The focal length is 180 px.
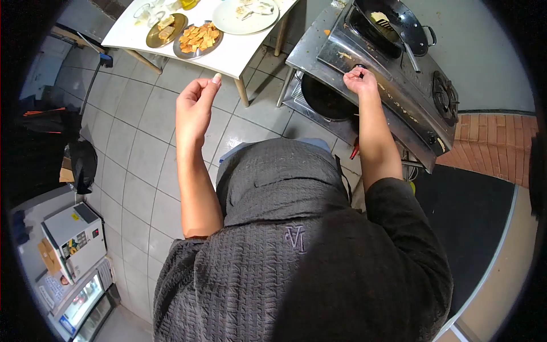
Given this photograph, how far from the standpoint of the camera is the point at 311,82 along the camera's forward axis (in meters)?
1.03

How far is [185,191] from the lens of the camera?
0.27 metres

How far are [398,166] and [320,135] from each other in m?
1.03

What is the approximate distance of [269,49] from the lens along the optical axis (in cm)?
115.5

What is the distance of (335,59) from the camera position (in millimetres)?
438

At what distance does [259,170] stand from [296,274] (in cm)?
22.1

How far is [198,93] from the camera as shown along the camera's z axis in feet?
0.83

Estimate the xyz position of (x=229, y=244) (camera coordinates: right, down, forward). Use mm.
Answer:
(-61, 89, 213)

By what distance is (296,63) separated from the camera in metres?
0.50

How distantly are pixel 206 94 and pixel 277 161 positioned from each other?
192 mm

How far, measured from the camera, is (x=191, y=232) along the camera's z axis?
301mm

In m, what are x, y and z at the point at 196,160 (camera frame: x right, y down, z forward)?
(-0.132, -0.027, 0.270)

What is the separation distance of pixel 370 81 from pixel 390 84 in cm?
16.0

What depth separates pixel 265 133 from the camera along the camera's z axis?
4.348 ft

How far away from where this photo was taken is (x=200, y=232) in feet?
0.99

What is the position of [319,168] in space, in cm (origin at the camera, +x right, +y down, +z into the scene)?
(9.2, -1.8, 36.2)

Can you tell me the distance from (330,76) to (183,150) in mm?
523

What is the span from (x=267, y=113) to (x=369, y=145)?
1066 millimetres
